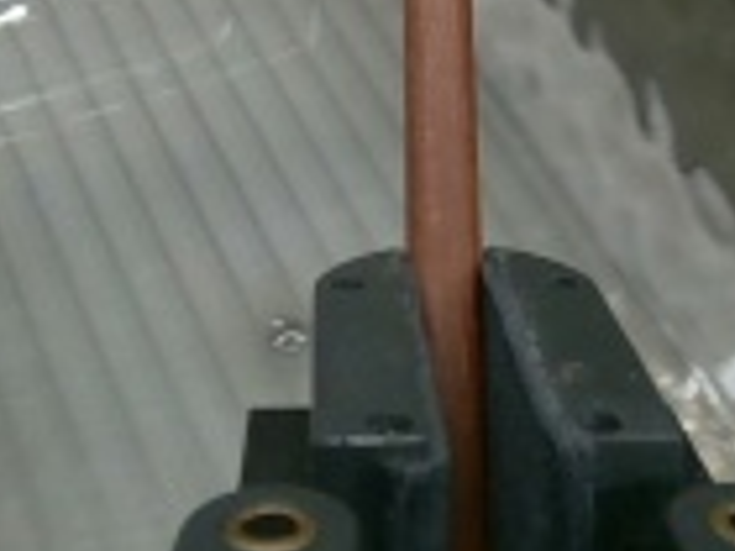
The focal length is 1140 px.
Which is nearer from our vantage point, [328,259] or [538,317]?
[538,317]

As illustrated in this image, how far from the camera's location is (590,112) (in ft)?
0.788

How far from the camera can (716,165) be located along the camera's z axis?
20.9 centimetres

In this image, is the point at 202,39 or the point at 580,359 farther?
the point at 202,39

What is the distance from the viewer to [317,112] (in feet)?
0.862

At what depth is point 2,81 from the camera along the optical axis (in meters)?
0.258

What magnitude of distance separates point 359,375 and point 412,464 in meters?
0.011

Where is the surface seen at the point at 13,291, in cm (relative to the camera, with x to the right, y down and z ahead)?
(-7.2, 0.3, 23.0)

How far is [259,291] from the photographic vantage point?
0.771 feet

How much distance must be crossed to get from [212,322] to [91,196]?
1.63 inches

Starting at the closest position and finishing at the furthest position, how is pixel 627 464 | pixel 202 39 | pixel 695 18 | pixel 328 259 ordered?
pixel 627 464
pixel 695 18
pixel 328 259
pixel 202 39

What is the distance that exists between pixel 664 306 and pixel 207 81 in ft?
0.378

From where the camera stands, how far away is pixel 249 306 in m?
0.233

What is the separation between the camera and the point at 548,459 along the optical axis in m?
0.078

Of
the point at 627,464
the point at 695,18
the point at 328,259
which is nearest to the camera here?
the point at 627,464

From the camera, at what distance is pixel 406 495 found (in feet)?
0.250

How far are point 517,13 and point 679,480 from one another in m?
0.191

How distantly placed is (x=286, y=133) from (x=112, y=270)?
0.052 metres

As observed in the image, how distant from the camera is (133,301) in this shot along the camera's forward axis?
9.13 inches

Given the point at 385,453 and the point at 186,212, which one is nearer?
the point at 385,453

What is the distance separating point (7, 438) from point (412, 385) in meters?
0.149

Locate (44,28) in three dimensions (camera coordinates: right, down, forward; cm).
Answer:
(-7.7, -5.9, 26.9)

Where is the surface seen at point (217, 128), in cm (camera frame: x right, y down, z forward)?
(-3.4, -3.3, 25.8)
